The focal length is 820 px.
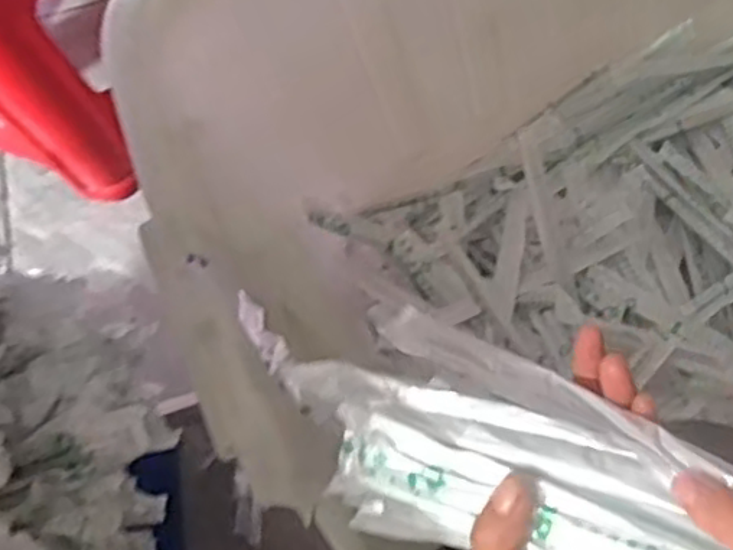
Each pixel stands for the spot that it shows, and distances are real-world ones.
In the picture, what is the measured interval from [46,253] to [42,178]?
10.6 centimetres

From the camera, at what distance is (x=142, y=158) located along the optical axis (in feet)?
1.765

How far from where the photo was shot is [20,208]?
1.099 meters

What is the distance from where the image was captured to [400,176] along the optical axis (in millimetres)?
871

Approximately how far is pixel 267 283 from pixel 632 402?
0.354 metres

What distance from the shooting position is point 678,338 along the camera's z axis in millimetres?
703

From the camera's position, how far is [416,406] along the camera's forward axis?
0.355 m

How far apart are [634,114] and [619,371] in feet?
2.081

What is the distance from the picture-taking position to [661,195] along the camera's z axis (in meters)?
0.820

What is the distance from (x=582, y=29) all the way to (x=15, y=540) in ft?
2.124

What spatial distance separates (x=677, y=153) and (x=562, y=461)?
2.054 feet

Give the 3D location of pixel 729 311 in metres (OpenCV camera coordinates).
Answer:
(0.357, 0.036, 0.749)

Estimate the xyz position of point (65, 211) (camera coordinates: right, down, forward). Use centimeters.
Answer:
(-34.1, -7.5, 110.4)

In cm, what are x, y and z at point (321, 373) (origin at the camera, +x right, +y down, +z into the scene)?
(-1.7, 4.5, 39.2)

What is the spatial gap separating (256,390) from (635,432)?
0.233 m

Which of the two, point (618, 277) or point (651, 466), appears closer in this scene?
point (651, 466)

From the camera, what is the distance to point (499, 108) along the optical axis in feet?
2.816

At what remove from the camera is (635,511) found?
29.2cm

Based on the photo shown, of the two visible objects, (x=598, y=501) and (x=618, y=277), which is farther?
(x=618, y=277)

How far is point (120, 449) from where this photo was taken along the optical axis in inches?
22.94
